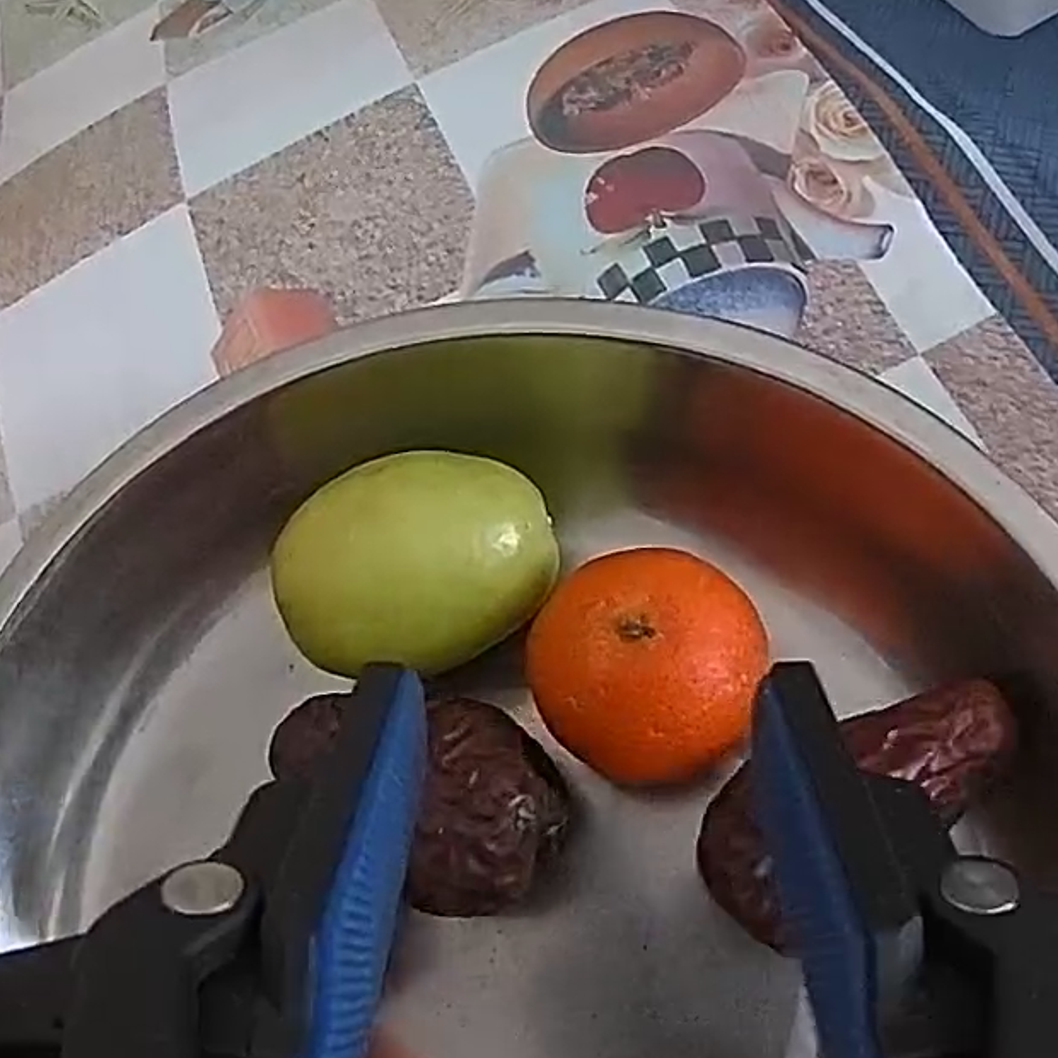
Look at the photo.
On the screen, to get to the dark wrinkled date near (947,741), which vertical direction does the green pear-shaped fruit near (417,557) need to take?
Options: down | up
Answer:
down
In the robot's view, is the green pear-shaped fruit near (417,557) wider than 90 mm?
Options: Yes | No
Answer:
No
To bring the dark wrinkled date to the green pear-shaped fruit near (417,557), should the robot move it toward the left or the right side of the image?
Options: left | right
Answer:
left
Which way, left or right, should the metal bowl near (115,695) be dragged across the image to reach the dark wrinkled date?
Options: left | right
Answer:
right
